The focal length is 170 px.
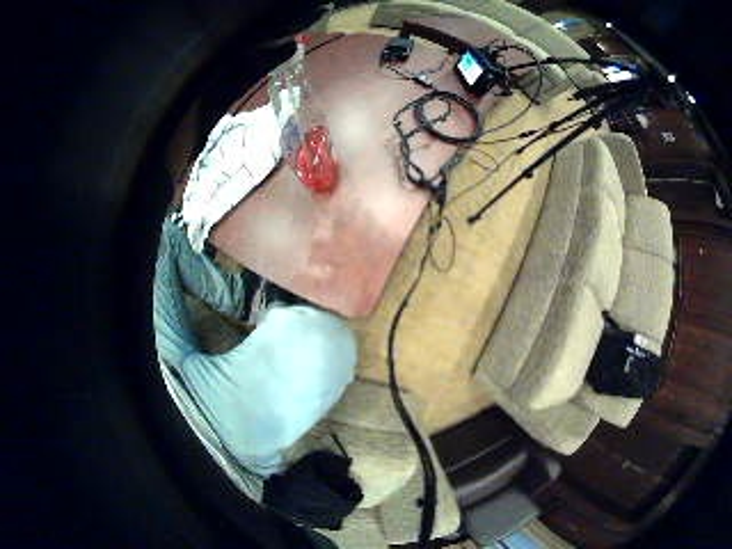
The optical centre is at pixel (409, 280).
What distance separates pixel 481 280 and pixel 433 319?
1.090ft

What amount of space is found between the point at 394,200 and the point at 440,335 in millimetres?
738

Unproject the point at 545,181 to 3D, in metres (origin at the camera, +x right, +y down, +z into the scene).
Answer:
(1.031, -0.751, 0.959)

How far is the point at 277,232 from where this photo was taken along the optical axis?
0.256m

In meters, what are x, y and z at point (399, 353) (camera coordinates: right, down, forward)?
(-0.053, 0.371, 0.844)

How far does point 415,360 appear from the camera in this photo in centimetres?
85.6

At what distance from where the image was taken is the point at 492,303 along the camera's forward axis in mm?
907

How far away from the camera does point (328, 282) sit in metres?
0.289

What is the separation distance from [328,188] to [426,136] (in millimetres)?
234

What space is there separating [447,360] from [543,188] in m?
1.356

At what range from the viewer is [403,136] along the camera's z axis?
0.807 ft

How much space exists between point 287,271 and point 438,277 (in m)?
0.691

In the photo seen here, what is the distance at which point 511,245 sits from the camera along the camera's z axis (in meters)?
0.917

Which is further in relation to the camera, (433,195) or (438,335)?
(438,335)

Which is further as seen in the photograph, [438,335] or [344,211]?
[438,335]

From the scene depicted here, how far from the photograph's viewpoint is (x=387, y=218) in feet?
0.985

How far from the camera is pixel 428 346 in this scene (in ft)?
2.831

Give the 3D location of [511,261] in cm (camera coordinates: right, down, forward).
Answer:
(59.4, -11.0, 91.9)

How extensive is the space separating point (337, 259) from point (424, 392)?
0.907 metres

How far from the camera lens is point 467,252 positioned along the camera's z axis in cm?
87.6
